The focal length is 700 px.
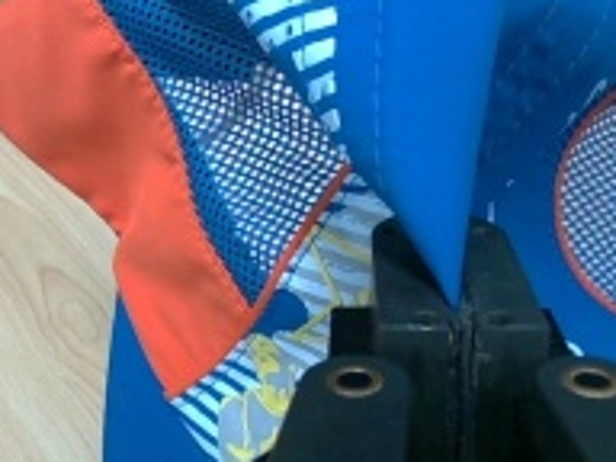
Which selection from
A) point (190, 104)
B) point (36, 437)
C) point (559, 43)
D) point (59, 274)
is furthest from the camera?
point (59, 274)

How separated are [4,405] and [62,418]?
0.026 metres

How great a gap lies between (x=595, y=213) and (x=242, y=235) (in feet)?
0.218

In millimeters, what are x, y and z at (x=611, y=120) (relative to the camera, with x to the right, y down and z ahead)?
(57, -21, 125)

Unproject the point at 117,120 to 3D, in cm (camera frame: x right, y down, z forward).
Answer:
(-3.7, -2.2, 14.2)

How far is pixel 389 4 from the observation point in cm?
9.4

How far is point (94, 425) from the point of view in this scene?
0.307 m

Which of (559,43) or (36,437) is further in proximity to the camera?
(36,437)

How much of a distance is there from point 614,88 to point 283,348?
0.252 ft

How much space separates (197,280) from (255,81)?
4.0 cm

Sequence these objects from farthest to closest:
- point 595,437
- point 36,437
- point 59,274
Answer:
1. point 59,274
2. point 36,437
3. point 595,437

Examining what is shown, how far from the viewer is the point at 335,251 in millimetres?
127

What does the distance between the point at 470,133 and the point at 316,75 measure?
0.86 inches

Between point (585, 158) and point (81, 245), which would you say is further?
point (81, 245)

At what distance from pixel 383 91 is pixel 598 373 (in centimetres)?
4.5

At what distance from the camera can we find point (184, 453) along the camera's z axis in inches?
5.60

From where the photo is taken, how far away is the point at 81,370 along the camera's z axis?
0.316 metres

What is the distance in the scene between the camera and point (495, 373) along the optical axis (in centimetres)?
7.8

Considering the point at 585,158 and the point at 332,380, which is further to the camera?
the point at 585,158

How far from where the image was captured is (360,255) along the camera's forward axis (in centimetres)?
12.6

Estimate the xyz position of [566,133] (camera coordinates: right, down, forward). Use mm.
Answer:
(48, -18, 124)

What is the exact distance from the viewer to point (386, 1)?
0.311 ft

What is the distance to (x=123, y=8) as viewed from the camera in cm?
12.8
